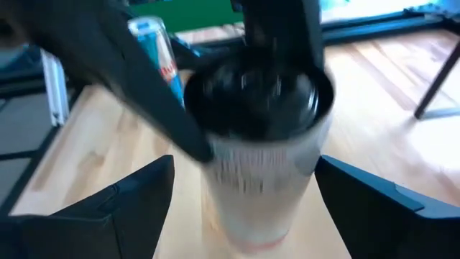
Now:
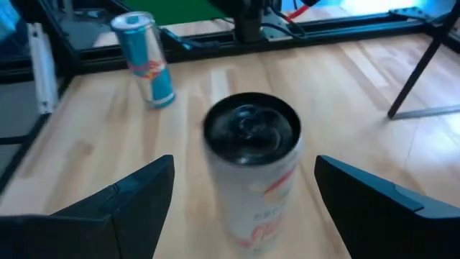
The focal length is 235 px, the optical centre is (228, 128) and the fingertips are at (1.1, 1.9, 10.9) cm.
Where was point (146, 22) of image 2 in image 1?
[156, 28]
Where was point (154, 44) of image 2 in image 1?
[165, 51]
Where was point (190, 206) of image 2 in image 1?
[207, 221]
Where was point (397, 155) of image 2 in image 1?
[430, 157]
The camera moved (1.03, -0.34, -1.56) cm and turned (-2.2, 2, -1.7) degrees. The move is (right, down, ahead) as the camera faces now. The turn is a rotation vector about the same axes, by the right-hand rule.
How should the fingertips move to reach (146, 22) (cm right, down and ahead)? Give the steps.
In image 1: (156, 28)
Lens distortion: small
Without the rotation = (156, 28) rotated by (2.2, -2, 1.7) degrees = (149, 14)
Parallax in y = 14 − 22 = -8 px, too small to triangulate
Depth ≈ 29.6 cm
Right of the camera ≈ -10.5 cm
Down from the camera ≈ -13.5 cm
Offset = (right, down, depth) − fingertips = (-10.5, -13.5, 29.6) − (1.1, 1.9, 10.9) = (-11.6, -15.4, 18.7) cm
Between the fingers? no
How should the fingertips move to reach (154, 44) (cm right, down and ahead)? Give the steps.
In image 1: (165, 51)
Lens distortion: small
Without the rotation = (165, 51) rotated by (2.2, -2, 1.7) degrees = (158, 38)
Parallax in y = 38 − 44 = -6 px, too small to triangulate
Depth ≈ 31.7 cm
Right of the camera = (x − centre x) × depth ÷ focal length = (154 − 228) × 31.7 ÷ 235 = -10.0 cm
Down from the camera = (y − centre y) × depth ÷ focal length = (44 − 128) × 31.7 ÷ 235 = -11.3 cm
Offset = (right, down, depth) − fingertips = (-10.0, -11.3, 31.7) − (1.1, 1.9, 10.9) = (-11.1, -13.2, 20.8) cm
Between the fingers? no
